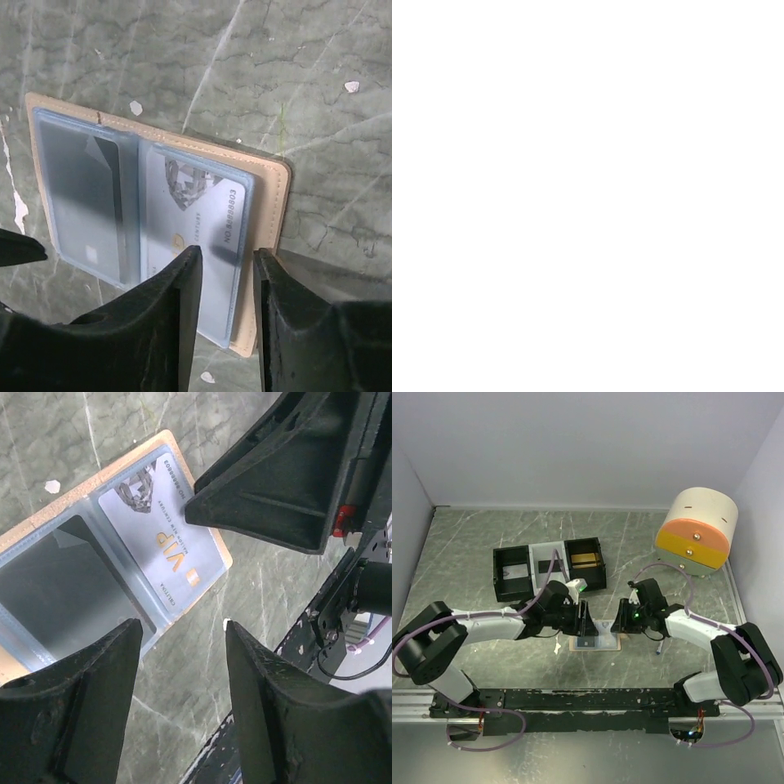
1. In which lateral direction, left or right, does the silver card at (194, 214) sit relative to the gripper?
The answer is left.
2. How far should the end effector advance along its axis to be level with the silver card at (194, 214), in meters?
Roughly 0.016 metres ahead of the tips.
